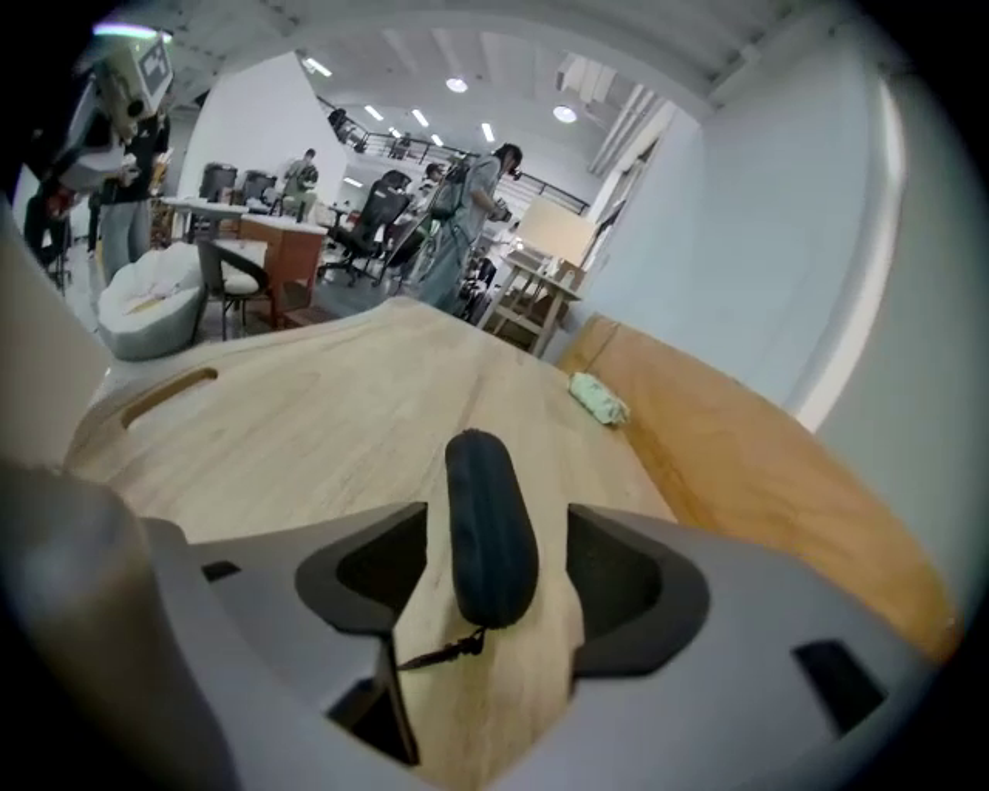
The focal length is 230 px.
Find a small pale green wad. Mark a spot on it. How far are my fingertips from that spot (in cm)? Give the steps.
Where the fingertips would meet: pixel (478, 498), depth: about 10.7 cm
Small pale green wad: pixel (597, 399), depth: about 53.0 cm
Ahead = object depth - fingertip depth = 53.0 - 10.7 = 42.3 cm
Right of the fingertips: about 25.8 cm
Down from the fingertips: about -2.9 cm
Distance = sqrt(ahead^2 + right^2 + down^2) = sqrt(42.3^2 + 25.8^2 + (-2.9)^2) = 49.6 cm
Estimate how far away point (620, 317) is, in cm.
106.2
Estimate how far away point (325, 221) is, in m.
1.61
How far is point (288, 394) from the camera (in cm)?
20.4
